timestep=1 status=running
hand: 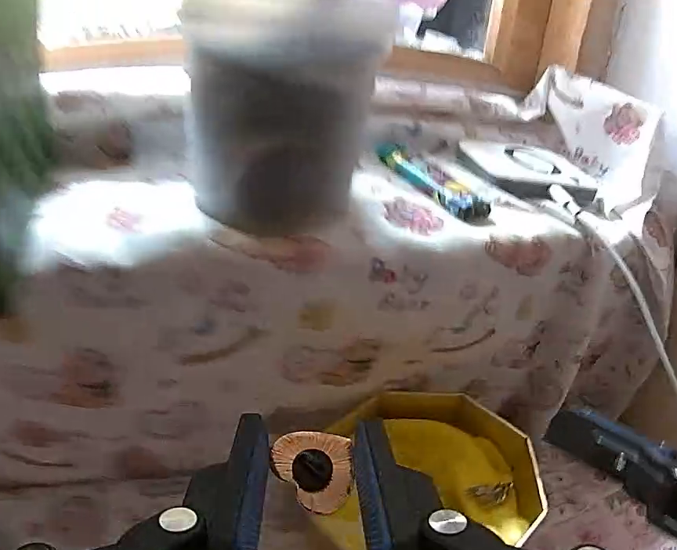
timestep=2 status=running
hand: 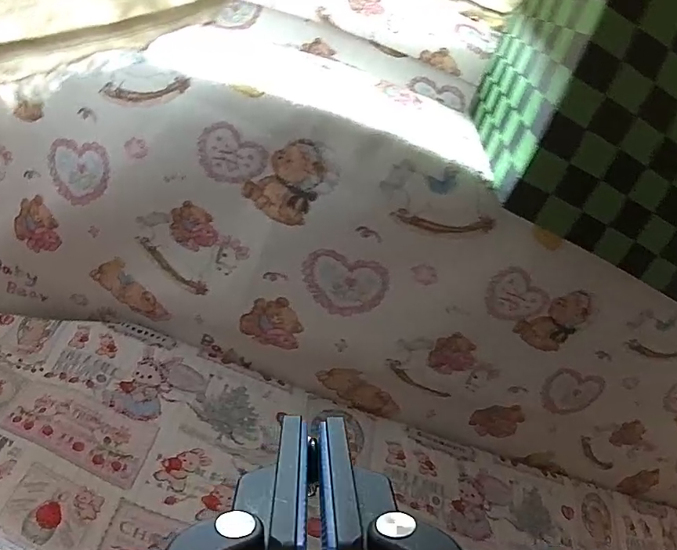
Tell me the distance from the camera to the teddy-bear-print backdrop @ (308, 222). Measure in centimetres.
19.3 centimetres.
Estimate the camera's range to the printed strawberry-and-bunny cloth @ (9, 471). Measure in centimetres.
15.2 centimetres.
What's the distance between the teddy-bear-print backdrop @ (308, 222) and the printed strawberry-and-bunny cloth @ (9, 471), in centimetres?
16.4 centimetres.
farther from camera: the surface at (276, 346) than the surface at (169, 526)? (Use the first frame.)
Yes.
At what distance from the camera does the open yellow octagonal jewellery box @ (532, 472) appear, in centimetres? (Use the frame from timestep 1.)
22.2 centimetres.
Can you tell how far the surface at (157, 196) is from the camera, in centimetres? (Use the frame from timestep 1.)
21.0 centimetres.
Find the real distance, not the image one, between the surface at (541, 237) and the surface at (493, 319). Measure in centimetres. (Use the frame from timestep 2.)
4.3 centimetres.
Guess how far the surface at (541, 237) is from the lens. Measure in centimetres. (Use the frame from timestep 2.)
18.0 centimetres.
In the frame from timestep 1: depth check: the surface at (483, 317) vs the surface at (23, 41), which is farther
The surface at (483, 317).
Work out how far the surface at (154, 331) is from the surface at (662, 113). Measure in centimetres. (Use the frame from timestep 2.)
24.7 centimetres.
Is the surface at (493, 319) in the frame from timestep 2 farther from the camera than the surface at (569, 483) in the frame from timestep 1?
No.
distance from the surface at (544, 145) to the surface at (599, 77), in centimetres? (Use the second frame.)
2.9 centimetres.
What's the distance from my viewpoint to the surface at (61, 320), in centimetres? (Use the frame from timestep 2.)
23.1 centimetres.
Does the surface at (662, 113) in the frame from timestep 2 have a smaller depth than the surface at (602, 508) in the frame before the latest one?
Yes.
